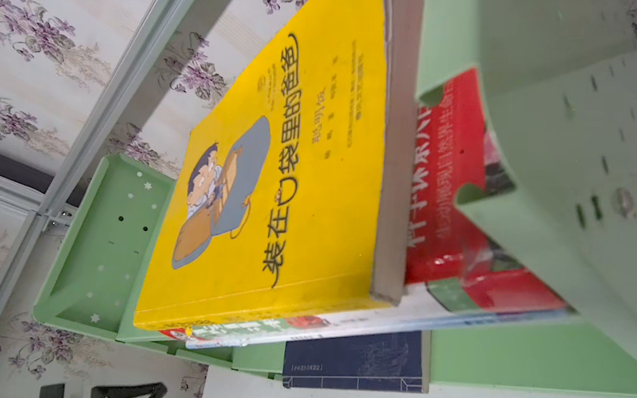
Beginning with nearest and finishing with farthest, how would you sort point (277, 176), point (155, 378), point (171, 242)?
1. point (277, 176)
2. point (171, 242)
3. point (155, 378)

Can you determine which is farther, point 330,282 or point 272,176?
point 272,176

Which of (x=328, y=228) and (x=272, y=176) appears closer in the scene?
(x=328, y=228)

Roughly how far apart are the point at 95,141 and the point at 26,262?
0.33 metres

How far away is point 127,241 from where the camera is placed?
0.50 metres

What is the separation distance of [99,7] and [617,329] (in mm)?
622

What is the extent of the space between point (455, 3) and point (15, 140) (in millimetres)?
903

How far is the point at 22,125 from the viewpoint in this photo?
73.5 cm

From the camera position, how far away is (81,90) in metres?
0.66

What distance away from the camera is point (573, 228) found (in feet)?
0.26

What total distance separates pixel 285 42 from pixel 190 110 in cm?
48.1

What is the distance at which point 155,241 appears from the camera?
51.7 cm

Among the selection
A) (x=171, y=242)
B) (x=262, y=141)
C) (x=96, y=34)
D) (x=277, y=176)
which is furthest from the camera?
(x=96, y=34)

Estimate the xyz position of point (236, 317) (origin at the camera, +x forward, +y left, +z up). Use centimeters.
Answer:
(18.2, 3.6, -5.1)

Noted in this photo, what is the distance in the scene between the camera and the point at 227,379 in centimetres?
77.2

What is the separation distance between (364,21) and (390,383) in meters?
0.27

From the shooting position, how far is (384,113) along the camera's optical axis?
0.450ft

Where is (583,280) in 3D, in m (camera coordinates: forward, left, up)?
(0.088, -0.061, -0.018)

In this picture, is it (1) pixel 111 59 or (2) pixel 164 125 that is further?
(2) pixel 164 125

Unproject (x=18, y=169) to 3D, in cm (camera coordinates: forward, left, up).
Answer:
(81.5, 57.8, 5.2)

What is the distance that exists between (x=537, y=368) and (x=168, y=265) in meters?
0.25

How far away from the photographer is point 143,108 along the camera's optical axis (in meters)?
0.67

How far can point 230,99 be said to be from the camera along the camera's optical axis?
0.27 meters
